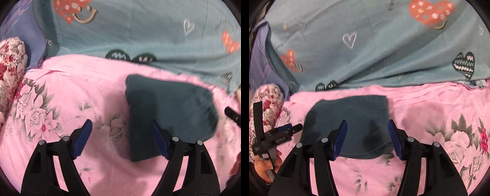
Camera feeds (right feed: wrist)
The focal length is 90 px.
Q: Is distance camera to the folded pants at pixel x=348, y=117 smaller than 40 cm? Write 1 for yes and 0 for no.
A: 1
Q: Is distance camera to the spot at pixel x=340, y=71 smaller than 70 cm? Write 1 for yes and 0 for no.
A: 1
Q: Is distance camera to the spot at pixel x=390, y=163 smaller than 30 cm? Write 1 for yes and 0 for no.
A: 1
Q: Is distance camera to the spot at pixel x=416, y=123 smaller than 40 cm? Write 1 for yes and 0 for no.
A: 1
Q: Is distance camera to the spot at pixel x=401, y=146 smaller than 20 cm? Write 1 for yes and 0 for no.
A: 1
